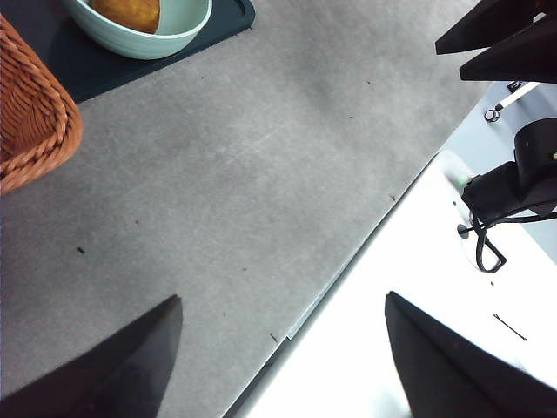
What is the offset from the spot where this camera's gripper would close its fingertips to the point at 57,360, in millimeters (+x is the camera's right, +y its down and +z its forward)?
(-142, 64, 123)

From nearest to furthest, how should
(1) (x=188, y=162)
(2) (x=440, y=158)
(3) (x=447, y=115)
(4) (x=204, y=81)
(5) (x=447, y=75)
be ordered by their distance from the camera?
(1) (x=188, y=162) < (4) (x=204, y=81) < (2) (x=440, y=158) < (3) (x=447, y=115) < (5) (x=447, y=75)

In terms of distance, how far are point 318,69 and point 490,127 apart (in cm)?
193.1

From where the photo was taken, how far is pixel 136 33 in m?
0.292

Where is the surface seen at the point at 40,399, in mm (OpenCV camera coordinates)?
(-44, 34, 71)

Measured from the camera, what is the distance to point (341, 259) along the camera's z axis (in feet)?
1.255

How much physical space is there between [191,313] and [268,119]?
0.680 ft

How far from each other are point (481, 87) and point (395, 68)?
198mm

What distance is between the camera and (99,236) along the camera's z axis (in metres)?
0.284

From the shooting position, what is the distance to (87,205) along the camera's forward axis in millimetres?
288

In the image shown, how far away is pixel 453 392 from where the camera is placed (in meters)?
0.081

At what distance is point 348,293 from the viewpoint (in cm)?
37.1

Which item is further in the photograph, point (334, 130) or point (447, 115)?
point (447, 115)

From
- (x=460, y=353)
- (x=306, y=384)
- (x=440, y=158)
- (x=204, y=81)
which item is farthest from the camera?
(x=440, y=158)

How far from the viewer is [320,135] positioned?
0.432 meters

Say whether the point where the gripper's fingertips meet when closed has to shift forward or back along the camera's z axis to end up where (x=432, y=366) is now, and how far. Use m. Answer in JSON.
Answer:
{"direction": "back", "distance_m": 0.034}

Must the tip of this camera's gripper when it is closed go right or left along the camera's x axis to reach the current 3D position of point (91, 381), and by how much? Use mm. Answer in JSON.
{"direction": "left", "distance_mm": 38}

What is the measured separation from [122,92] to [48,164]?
13.0 centimetres

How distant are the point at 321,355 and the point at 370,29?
1.467 ft

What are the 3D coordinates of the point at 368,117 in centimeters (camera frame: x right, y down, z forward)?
(10.2, -11.3, 48.5)

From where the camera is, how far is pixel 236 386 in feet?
0.959

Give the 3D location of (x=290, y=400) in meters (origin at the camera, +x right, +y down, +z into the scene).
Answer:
(0.004, 0.147, 0.307)

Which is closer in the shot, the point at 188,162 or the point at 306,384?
the point at 306,384

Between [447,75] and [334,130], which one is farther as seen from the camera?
[447,75]

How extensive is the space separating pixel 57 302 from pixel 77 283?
0.055 ft

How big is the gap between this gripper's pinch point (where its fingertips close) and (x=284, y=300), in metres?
0.218

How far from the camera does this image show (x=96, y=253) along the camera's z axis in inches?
10.99
